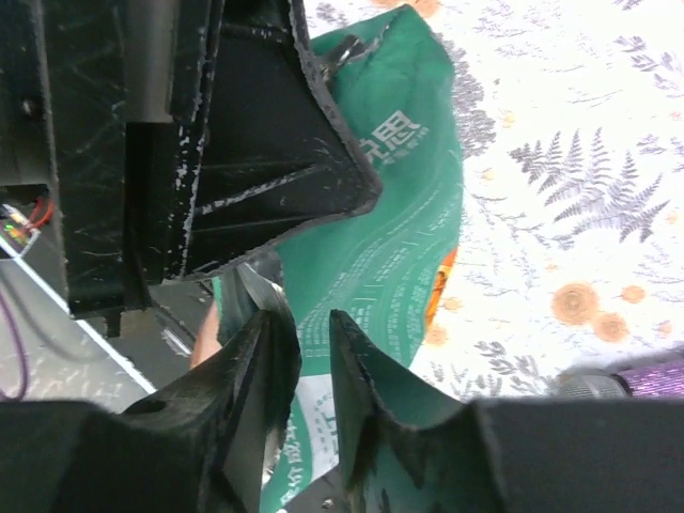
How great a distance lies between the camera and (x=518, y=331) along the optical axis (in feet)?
1.576

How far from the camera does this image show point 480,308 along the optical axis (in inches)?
18.92

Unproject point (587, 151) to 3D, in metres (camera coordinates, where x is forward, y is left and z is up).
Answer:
(0.470, -0.238, 0.103)

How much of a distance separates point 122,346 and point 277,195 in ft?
1.452

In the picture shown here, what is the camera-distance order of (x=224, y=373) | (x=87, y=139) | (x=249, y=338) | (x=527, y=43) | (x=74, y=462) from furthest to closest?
(x=527, y=43)
(x=249, y=338)
(x=224, y=373)
(x=87, y=139)
(x=74, y=462)

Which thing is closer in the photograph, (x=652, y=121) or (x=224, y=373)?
(x=224, y=373)

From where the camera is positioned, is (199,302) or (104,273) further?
(199,302)

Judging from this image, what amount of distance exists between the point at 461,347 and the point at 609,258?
169 mm

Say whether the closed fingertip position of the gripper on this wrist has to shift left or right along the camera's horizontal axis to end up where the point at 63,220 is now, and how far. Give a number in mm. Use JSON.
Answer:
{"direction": "left", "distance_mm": 33}

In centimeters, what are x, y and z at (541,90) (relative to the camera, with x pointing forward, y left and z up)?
(46.9, -19.4, 16.3)

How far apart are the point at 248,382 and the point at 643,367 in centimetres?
48.6

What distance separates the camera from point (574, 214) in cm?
47.4

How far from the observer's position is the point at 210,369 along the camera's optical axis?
9.1 centimetres

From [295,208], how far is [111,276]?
0.061 m

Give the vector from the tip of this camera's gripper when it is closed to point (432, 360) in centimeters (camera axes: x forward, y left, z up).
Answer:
(33.6, -10.5, -8.7)

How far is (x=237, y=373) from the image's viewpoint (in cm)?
9.0

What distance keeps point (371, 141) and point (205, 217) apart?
73 mm

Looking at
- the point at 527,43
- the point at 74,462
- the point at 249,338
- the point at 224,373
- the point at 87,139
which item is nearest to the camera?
the point at 74,462

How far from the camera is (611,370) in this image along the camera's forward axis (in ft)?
1.573

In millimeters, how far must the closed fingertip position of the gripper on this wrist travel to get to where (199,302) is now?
369

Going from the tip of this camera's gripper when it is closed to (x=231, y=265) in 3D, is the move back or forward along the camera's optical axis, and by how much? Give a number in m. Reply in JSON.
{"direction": "back", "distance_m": 0.023}

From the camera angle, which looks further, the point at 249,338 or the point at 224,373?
the point at 249,338

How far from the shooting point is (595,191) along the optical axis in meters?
0.472

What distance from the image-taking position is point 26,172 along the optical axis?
7.5 cm

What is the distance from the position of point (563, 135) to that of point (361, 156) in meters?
0.406

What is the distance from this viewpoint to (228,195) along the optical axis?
11.4 centimetres

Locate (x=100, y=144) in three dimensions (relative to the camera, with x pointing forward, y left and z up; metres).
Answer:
(0.068, 0.037, 0.017)
